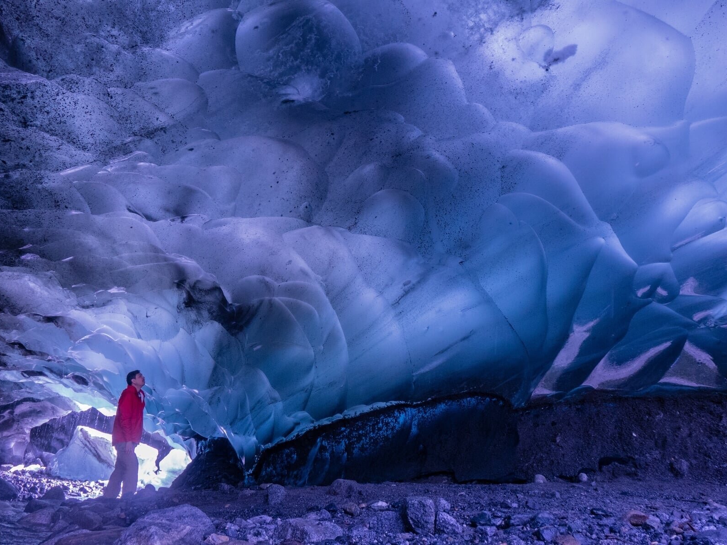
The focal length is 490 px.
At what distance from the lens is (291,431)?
472cm

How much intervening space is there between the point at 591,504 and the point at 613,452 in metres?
1.11

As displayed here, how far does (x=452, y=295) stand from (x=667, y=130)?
1787 millimetres

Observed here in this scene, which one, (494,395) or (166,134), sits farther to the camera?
(494,395)

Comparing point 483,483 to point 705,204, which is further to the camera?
point 483,483

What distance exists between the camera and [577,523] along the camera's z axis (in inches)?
93.2

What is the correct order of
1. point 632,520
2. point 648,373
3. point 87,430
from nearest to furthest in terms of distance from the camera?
point 632,520, point 648,373, point 87,430

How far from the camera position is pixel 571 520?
7.92ft

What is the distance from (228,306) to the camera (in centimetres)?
438

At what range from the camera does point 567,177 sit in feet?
10.8

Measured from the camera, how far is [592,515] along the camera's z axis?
98.2 inches

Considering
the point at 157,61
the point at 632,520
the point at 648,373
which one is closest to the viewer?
the point at 632,520

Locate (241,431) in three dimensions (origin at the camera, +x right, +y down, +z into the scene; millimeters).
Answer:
(-1285, 1668, 5107)

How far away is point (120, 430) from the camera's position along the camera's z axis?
4436 millimetres

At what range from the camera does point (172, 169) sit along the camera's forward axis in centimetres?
344

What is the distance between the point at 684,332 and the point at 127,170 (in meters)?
4.19

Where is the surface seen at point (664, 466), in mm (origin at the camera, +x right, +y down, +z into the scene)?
(2167, 1396, 3506)

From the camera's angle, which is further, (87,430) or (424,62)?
(87,430)

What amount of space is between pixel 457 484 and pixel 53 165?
12.5 ft

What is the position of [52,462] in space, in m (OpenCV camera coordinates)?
(-5.36, 3.28, 8.38)

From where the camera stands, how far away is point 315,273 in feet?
13.0

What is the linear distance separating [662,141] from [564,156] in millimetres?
574

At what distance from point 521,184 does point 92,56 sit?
281cm
